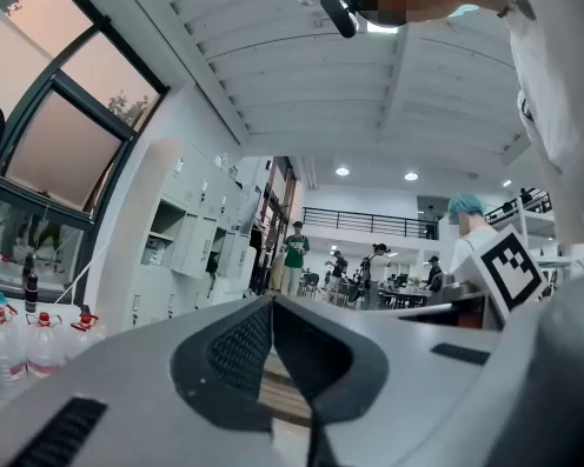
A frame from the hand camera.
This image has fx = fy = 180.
> distance camera the point at 163,161
About 0.91 m.
> The point at 238,231 further away than the point at 110,234? True or false?
True.
> Farther one, the point at 233,208 or the point at 223,147?
The point at 223,147.
